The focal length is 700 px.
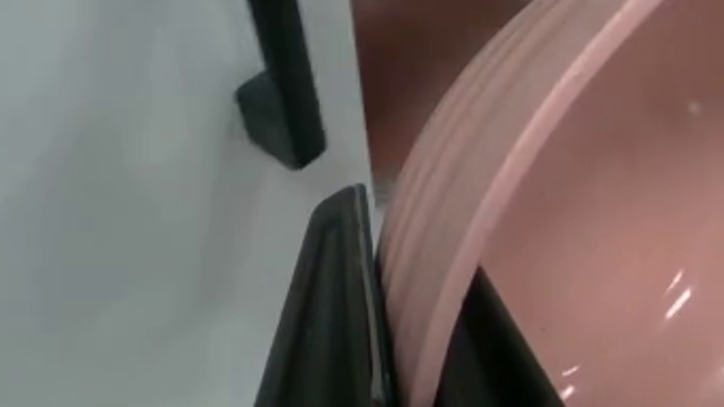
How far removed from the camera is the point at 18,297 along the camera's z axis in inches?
6.57

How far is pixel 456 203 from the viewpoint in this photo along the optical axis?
83mm

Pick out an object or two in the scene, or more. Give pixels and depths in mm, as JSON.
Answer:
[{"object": "bowl", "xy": [716, 241], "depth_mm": 161}]

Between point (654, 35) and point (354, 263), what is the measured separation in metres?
0.08

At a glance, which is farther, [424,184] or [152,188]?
[152,188]

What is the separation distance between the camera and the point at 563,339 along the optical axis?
0.16m

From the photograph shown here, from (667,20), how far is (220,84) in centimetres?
10.4

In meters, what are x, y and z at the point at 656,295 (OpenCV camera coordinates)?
(0.068, 0.021, 0.163)

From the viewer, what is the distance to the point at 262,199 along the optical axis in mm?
220

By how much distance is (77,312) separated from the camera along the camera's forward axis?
186 millimetres

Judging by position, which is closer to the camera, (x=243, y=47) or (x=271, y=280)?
(x=243, y=47)

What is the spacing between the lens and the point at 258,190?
21.6 centimetres

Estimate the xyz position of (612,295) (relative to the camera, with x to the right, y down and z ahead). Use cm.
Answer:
(5.7, 2.1, 16.2)

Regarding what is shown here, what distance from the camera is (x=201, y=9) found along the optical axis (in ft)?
0.54

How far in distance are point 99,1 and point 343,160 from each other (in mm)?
113

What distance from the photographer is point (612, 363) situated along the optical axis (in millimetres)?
163

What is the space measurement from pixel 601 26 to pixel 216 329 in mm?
192

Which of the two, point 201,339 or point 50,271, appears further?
point 201,339
